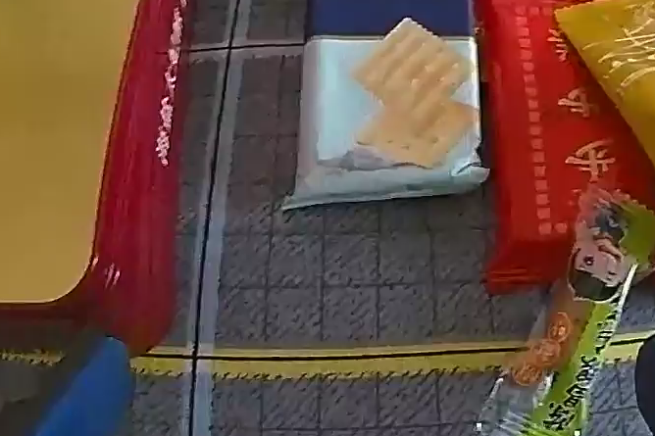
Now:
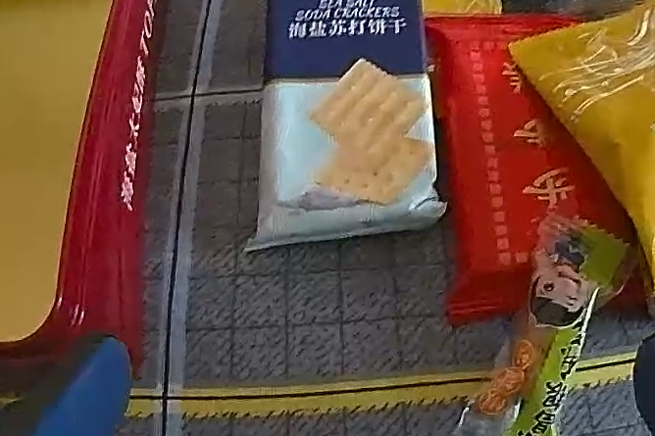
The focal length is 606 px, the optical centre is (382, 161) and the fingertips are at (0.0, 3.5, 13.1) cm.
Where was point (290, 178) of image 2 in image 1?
[331, 137]
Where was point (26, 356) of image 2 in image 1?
[59, 317]
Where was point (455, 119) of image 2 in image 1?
[499, 84]
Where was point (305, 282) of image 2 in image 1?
[343, 243]
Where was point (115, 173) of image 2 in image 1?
[150, 127]
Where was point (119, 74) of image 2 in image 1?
[156, 26]
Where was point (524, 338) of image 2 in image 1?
[561, 310]
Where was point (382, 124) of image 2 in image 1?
[427, 86]
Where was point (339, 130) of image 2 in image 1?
[383, 90]
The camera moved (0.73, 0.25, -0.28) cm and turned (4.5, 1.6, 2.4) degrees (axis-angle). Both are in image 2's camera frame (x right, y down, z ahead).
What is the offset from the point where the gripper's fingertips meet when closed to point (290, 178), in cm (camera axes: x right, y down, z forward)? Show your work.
In image 1: (331, 137)
Lens distortion: small
Without the rotation = (331, 137) rotated by (-4.5, -1.6, -2.4) degrees = (314, 187)
Shift in x = 314 - 290 = 24 px
Pixels from centre = 314 - 382 = -68 px
Depth = (focal length * move right - pixels from centre * move ahead) / shift = (606 * 0.73 - (-68) * (-0.28)) / 24 = (442.38 - 19.04) / 24 = 423.34 / 24 = 17.6 cm
Right of the camera = (x - centre x) * depth / focal length = (290 - 382) * 17.6 / 606 = -2.7 cm
Down from the camera = (y - centre y) * depth / focal length = (178 - 161) * 17.6 / 606 = 0.5 cm
Offset = (right, down, depth) - fingertips = (-2.7, 0.5, 17.6) - (0.0, 3.5, 13.1) = (-2.7, -3.0, 4.5) cm
If I closed now, would that point be between the fingertips? no
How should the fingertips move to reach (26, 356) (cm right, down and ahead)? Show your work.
In image 1: (59, 317)
Lens distortion: too large to triangulate
Depth by eye ≈ 11.6 cm
Right of the camera ≈ -8.1 cm
Down from the camera ≈ 4.5 cm
Offset = (right, down, depth) - fingertips = (-8.1, 4.5, 11.6) - (0.0, 3.5, 13.1) = (-8.1, 1.0, -1.5) cm
If I closed now, would that point be between the fingertips? no
